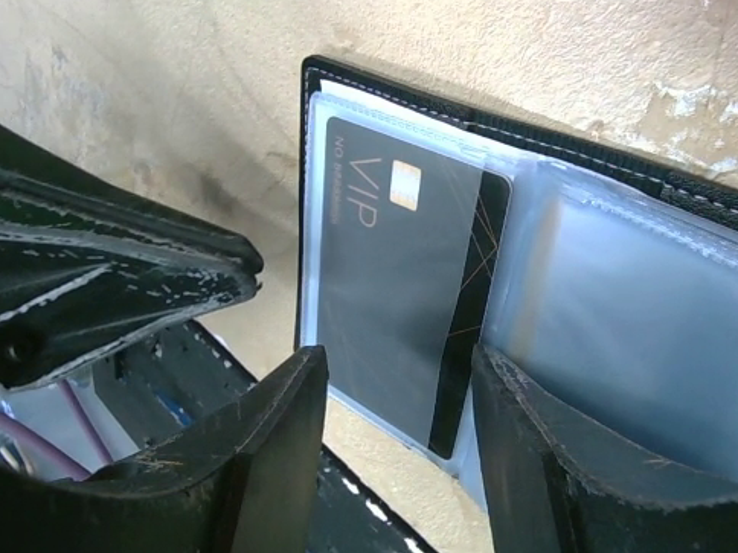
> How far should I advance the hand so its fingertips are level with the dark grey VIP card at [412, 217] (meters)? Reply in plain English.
0.027 metres from the fingertips.
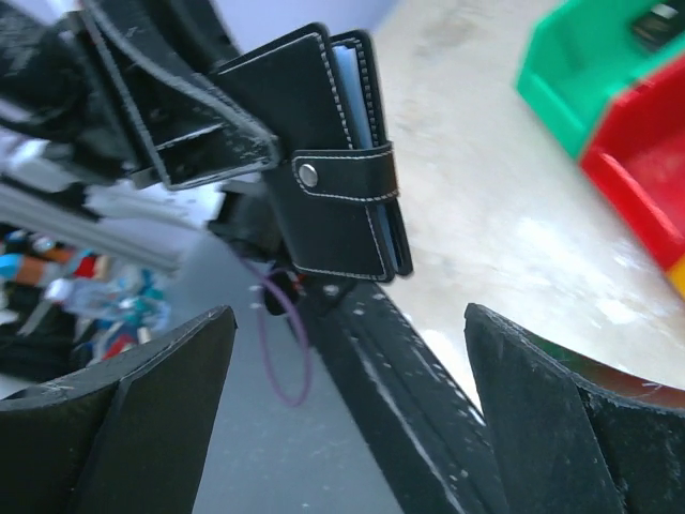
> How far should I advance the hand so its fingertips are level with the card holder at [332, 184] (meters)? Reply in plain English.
0.041 metres from the fingertips.
